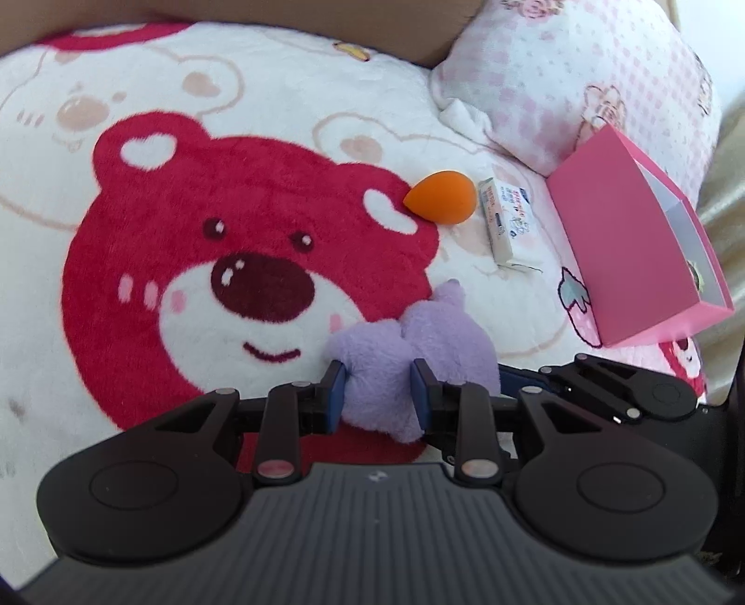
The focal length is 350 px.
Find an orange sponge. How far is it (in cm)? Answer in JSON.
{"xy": [443, 198], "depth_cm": 23.4}
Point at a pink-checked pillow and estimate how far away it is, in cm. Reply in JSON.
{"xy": [536, 74], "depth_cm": 28.4}
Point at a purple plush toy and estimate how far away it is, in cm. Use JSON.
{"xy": [436, 330], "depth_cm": 17.3}
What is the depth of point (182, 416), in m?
0.078
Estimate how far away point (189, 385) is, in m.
0.136
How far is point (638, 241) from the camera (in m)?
0.245
